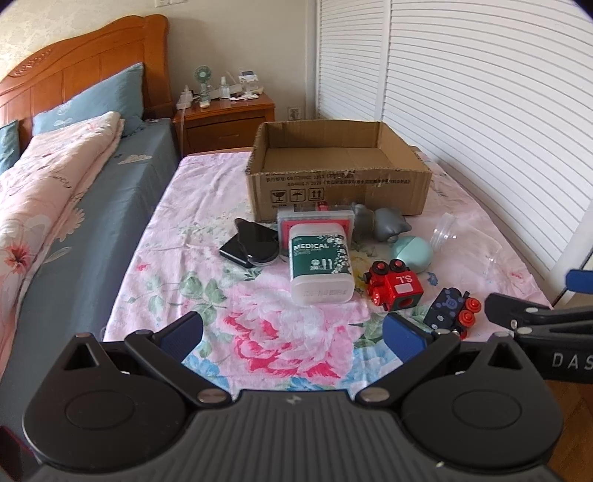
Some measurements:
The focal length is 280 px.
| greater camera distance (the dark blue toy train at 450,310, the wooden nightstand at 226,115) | The wooden nightstand. |
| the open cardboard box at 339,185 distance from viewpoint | 13.6 in. |
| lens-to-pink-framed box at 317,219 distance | 12.2 in. |
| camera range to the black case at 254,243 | 12.8 in. |
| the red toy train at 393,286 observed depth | 10.3 in. |
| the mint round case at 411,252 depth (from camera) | 12.0 in. |
